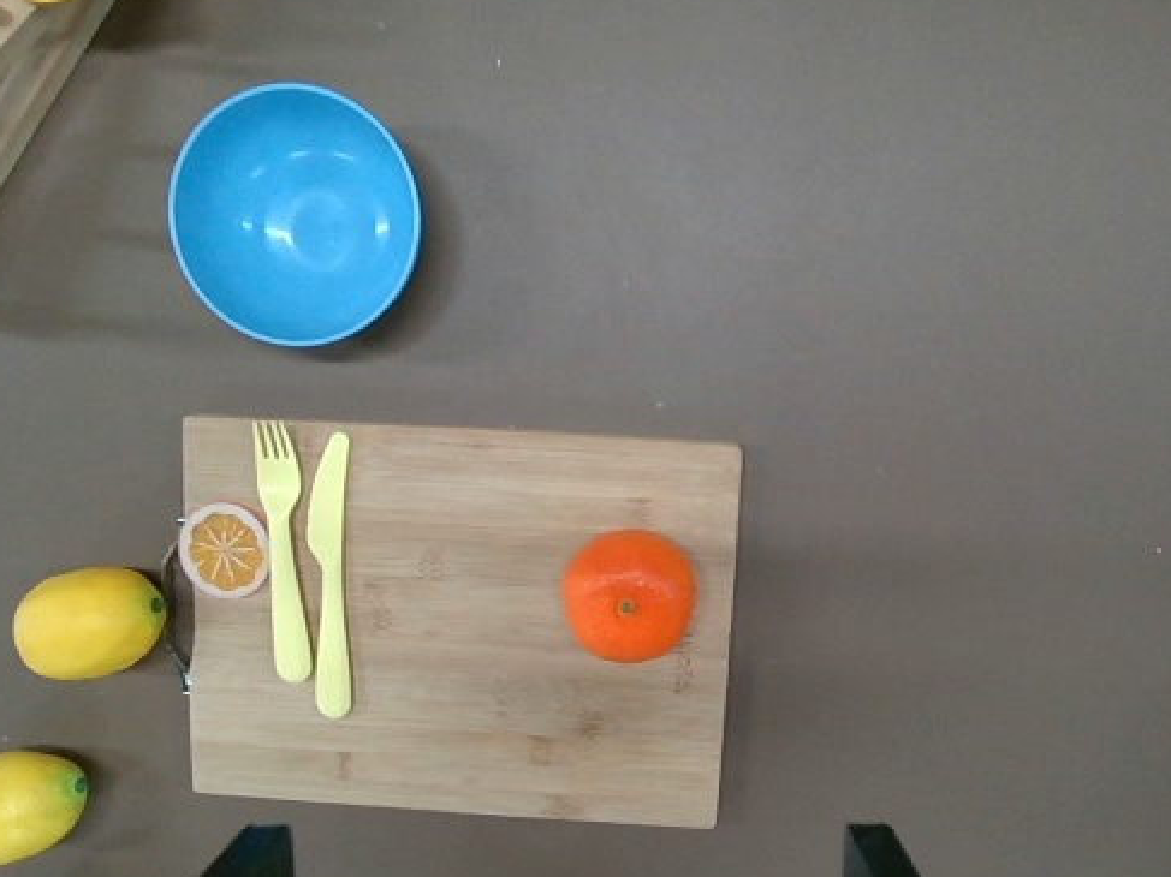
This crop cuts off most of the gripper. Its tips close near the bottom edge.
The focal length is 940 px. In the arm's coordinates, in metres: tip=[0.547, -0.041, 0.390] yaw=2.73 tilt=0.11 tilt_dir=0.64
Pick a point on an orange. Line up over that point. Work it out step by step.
Orange: pixel (631, 589)
Going straight down, the gripper lands at: (648, 482)
Gap right in the picture ≈ -0.008 m
Gap up in the picture ≈ -0.047 m
Picture right, in the arm's axes = (cos(yaw), sin(yaw)) = (cos(2.73), sin(2.73)) = (-0.916, 0.400)
Picture up, in the arm's axes = (-sin(yaw), cos(yaw)) = (-0.400, -0.916)
Move = gap right · picture right + gap up · picture up = -0.008 · (-0.916, 0.400) + (-0.047) · (-0.400, -0.916) = (0.026, 0.040) m
New position = tip + move = (0.547, -0.041) + (0.026, 0.040) = (0.573, -0.001) m
Length of the move = √(0.026² + 0.040²) = 0.048 m
Lined up before the move (within 0.02 m)? 0.048 ≥ 0.02, so no
